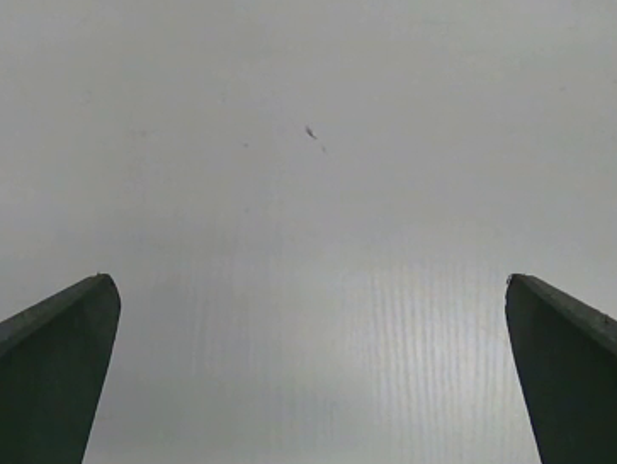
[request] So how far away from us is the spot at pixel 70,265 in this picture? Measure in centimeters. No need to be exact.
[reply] roughly 32 cm
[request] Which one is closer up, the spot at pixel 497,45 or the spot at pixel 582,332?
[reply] the spot at pixel 582,332
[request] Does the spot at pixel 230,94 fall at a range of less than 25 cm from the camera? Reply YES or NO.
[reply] NO
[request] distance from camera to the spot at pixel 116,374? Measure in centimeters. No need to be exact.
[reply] roughly 32 cm
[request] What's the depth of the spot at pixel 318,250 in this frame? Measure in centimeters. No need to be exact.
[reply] roughly 33 cm
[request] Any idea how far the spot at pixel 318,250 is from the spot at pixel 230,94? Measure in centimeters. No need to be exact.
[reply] roughly 9 cm
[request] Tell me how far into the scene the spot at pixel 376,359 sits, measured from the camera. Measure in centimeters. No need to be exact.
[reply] roughly 32 cm
